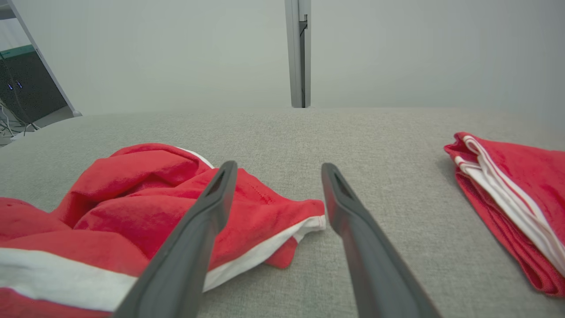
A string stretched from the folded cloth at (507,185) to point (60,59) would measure 123.0 centimeters.
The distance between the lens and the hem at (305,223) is 16.2 centimeters.
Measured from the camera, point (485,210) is 18.3 centimeters away.
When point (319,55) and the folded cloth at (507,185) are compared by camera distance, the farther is point (319,55).
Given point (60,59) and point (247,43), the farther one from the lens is point (60,59).
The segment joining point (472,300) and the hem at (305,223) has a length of 11.9 centimeters.
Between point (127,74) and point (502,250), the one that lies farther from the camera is point (127,74).
